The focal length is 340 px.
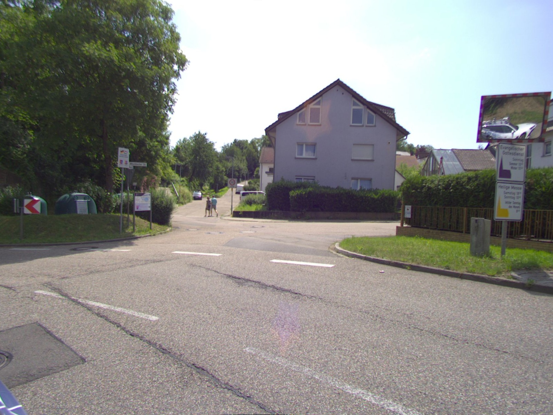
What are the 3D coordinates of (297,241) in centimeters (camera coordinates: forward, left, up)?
(1238, -73, -119)

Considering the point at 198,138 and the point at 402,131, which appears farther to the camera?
the point at 198,138

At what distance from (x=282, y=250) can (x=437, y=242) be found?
4287 millimetres

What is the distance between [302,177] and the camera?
29785 mm

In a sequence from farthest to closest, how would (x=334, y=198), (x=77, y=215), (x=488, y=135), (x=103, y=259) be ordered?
1. (x=334, y=198)
2. (x=77, y=215)
3. (x=103, y=259)
4. (x=488, y=135)

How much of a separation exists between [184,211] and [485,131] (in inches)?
1189

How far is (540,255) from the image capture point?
6.95 metres

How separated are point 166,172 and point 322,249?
24394 mm

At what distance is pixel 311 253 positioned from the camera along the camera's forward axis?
9.39 m

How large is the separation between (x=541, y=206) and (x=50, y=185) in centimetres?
2308

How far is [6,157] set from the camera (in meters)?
17.9

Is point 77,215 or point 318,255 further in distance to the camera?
point 77,215

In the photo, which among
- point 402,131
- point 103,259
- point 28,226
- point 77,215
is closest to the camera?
point 103,259

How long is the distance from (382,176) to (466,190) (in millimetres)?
19110

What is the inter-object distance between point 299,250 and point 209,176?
69.3 m

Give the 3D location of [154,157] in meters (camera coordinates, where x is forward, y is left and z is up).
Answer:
(24.37, 8.80, 3.50)

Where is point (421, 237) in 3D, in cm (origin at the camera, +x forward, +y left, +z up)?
(1176, -483, -96)

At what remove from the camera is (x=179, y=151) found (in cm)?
7888

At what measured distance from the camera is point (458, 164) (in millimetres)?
42072

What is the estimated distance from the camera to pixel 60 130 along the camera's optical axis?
46.4 ft

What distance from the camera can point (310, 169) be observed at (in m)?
29.7

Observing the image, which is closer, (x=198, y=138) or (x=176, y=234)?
(x=176, y=234)

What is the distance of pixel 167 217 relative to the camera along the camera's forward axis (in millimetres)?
18333
